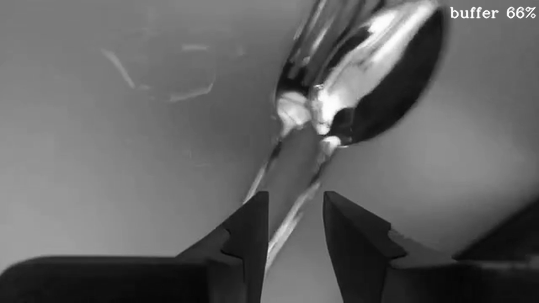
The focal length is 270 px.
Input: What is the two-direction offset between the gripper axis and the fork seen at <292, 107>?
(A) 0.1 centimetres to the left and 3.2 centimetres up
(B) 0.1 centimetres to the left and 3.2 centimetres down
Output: A
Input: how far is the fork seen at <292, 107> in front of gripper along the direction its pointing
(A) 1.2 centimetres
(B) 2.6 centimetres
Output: B
